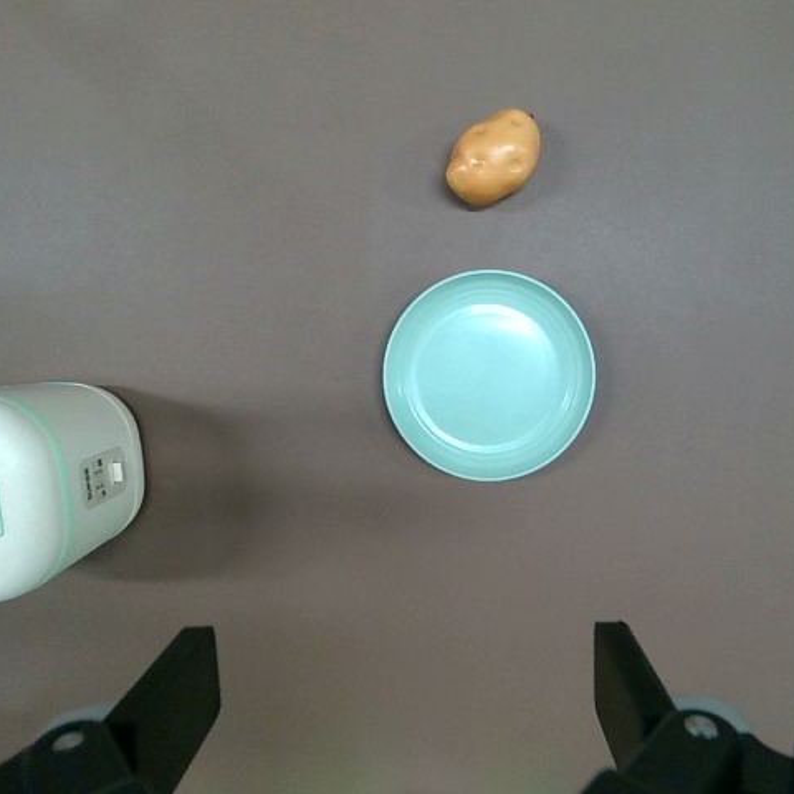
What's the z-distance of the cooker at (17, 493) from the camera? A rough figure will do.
around 46 cm
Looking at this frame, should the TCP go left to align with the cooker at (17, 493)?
yes
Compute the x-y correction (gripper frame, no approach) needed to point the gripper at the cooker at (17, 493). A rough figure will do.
31 cm left, 6 cm down
